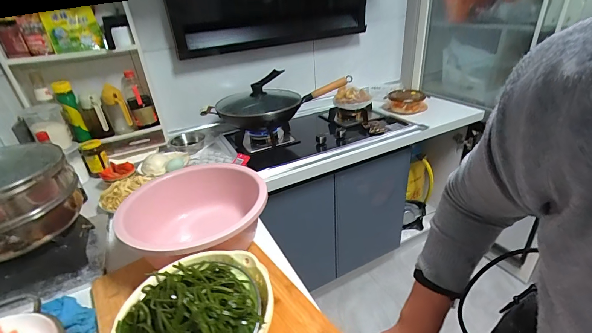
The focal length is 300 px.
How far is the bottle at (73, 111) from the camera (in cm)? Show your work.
Edges: (58, 80), (84, 141)
Real size ≈ 22.9 cm
Apparent size = √((84 − 58)² + (141 − 80)²) = 66 px
Distance = focal length × real size ÷ apparent size = 300 × 22.9 ÷ 66 = 104.1 cm
